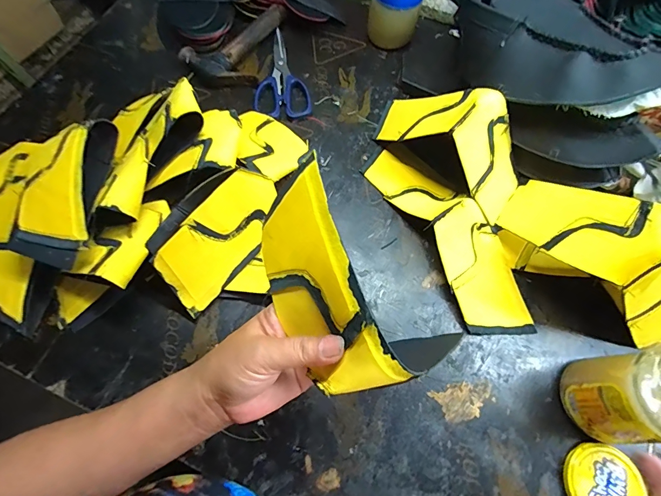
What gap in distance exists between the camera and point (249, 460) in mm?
351

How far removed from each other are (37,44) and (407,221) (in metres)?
1.02

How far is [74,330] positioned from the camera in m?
0.39

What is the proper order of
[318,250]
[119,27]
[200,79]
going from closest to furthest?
[318,250]
[200,79]
[119,27]

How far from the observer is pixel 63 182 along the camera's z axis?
354mm

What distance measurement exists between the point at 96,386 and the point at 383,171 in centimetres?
41.0

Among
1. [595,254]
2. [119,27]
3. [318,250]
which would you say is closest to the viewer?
[318,250]

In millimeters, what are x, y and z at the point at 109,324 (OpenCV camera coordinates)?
(-241, 83, 400)

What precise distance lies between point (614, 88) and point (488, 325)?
0.27 m

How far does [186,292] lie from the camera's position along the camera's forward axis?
1.284 ft

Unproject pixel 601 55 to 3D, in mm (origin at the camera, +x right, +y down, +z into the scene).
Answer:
(264, -187, 358)

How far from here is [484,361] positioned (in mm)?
395

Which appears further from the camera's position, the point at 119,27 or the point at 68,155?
the point at 119,27

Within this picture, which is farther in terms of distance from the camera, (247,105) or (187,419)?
(247,105)

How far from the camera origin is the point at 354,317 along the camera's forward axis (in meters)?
0.23

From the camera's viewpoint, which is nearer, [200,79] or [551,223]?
[551,223]

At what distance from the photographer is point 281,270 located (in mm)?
278

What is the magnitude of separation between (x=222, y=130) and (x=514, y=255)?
1.200ft

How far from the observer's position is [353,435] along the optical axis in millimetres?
362

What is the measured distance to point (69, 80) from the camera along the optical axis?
52.7cm

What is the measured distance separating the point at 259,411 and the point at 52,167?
12.37 inches

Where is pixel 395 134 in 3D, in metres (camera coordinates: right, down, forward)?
(0.083, -0.145, 0.469)

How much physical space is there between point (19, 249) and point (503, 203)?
0.53m
